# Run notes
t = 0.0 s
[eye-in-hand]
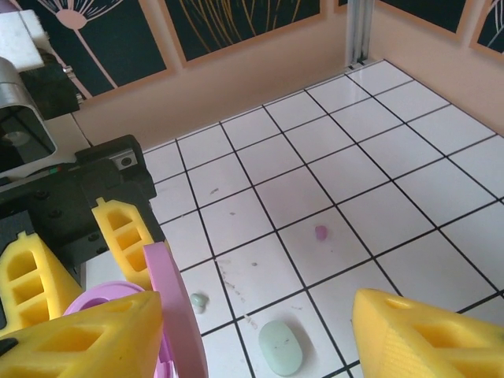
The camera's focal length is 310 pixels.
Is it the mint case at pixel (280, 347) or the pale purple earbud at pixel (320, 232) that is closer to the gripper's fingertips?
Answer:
The mint case
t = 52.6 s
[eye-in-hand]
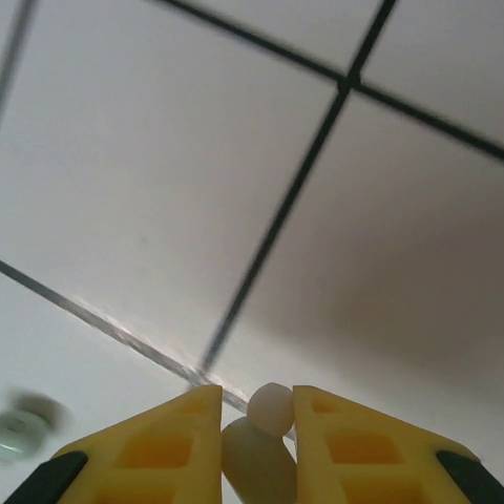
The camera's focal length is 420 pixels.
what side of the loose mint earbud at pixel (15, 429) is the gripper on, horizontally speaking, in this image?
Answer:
Right
